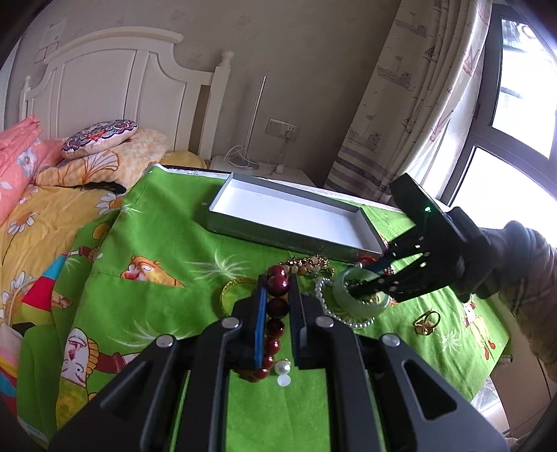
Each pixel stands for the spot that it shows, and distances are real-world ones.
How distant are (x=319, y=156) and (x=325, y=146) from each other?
7.2 centimetres

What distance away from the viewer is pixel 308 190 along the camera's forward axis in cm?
54.3

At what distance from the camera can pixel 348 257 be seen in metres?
0.318

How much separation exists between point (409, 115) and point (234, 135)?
0.862 meters

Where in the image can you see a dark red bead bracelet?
[277,308]

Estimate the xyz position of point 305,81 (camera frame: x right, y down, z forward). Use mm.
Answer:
(147, -777, 936)

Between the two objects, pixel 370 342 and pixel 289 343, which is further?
pixel 289 343

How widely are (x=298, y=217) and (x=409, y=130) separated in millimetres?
702

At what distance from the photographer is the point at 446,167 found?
0.792m

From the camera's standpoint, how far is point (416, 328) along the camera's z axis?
231mm

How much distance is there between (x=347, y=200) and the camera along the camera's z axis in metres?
0.569

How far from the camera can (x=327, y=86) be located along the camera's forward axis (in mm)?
964

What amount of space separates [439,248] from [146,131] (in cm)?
111.6

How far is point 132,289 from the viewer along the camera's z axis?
17.5cm

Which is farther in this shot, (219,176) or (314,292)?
(219,176)

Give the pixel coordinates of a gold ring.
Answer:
(426, 322)

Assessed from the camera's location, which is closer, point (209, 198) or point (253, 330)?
point (253, 330)

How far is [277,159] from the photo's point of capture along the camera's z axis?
1170mm

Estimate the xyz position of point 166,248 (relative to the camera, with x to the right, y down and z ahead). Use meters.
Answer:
(-0.137, 0.025, 0.239)
